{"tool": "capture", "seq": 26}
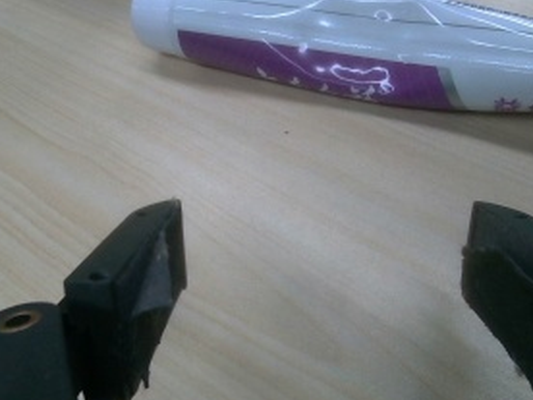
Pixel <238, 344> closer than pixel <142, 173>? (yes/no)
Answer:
Yes.
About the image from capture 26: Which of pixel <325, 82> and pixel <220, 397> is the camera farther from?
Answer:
pixel <325, 82>
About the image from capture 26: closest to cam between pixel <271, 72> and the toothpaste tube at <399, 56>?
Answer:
toothpaste tube at <399, 56>
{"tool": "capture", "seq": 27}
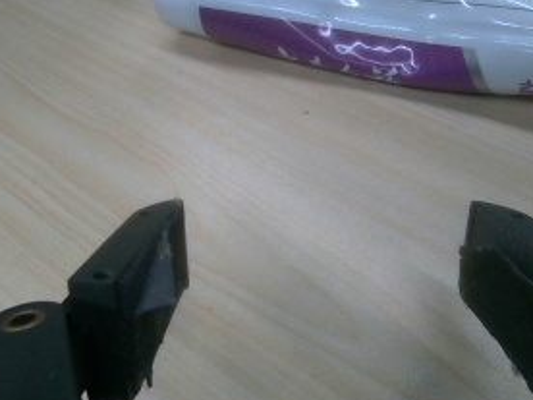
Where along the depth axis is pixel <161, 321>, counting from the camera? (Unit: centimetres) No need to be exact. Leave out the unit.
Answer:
8
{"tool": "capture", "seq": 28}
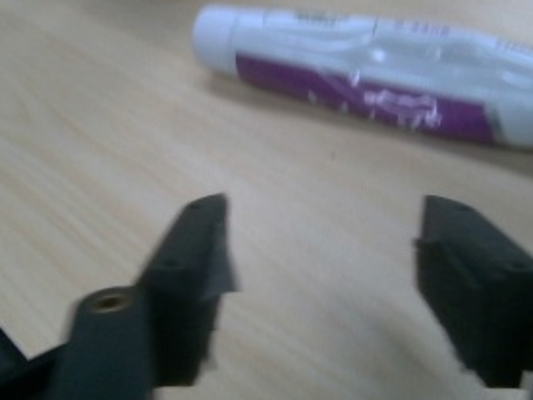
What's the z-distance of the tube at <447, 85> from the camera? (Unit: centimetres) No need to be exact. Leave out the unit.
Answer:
14
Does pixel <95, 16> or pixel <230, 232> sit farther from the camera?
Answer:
pixel <95, 16>
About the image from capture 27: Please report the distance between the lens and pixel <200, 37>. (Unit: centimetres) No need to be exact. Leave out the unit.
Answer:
18
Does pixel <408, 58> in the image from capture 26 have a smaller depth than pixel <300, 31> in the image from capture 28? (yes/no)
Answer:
Yes.
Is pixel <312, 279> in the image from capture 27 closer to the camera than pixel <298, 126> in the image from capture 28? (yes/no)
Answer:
Yes.
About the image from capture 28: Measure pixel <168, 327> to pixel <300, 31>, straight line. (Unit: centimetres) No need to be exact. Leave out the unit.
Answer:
13
